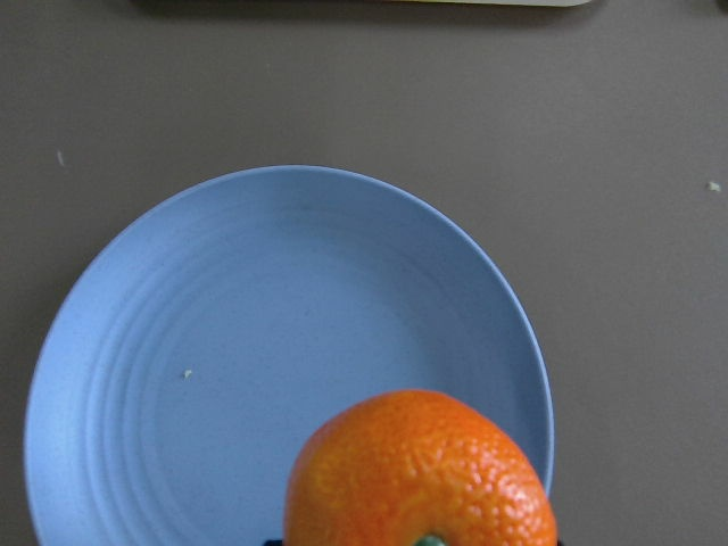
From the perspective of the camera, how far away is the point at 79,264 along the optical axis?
279 mm

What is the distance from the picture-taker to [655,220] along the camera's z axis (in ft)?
0.865

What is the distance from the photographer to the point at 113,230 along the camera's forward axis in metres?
0.282

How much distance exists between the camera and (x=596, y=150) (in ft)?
0.900

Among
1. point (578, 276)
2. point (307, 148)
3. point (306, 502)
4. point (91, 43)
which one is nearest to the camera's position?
point (306, 502)

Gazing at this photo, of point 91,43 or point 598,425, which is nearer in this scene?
point 598,425

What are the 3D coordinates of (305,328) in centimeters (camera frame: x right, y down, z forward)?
(-2.9, 2.8, 25.8)

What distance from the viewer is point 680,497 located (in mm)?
232

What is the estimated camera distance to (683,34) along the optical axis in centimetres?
28.7

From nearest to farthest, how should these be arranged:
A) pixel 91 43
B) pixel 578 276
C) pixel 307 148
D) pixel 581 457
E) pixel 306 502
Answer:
pixel 306 502
pixel 581 457
pixel 578 276
pixel 307 148
pixel 91 43

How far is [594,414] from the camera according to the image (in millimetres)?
244

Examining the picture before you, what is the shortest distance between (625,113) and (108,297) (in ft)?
0.912

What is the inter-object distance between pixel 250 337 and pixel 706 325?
219 millimetres

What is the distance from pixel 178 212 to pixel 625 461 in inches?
9.32

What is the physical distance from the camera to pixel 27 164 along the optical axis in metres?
0.295

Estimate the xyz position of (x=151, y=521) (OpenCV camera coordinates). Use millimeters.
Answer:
(-97, 114, 238)

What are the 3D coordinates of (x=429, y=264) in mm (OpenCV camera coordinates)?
(30, -3, 249)

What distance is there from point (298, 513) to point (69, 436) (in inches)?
6.47

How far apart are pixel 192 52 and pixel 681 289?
0.292 m

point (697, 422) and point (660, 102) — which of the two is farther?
point (660, 102)

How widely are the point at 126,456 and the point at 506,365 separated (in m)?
0.180

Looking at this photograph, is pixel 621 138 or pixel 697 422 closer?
pixel 697 422

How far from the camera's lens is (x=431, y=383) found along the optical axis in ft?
0.810
